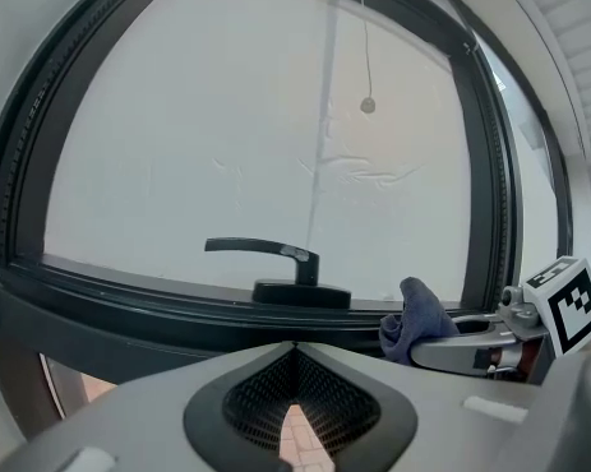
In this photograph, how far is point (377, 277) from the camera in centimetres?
28.8

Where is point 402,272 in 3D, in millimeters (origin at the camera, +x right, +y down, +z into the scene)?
(184, 60, 302)

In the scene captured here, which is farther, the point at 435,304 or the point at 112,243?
the point at 112,243

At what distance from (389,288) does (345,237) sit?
121mm

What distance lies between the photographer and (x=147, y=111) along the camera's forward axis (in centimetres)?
21.0

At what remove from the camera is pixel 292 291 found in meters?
0.199

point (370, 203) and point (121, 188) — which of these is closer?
point (121, 188)

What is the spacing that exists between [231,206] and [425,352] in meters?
0.267

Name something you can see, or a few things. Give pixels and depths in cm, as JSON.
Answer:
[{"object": "handle", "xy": [264, 246], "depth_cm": 20.3}, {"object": "cloth", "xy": [415, 310], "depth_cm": 15.0}]

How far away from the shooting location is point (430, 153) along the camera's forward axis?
33.4 cm

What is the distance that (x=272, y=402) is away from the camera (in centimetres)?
7.1

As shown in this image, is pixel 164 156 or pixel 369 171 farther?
pixel 369 171

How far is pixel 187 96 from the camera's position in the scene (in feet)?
0.739

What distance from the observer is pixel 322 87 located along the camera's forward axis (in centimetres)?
27.8

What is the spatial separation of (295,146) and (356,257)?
0.184 meters

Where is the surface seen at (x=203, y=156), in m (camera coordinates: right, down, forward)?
(-0.119, -0.106, 0.231)

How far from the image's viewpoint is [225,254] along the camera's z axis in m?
0.233

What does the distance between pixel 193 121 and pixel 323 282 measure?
289 mm
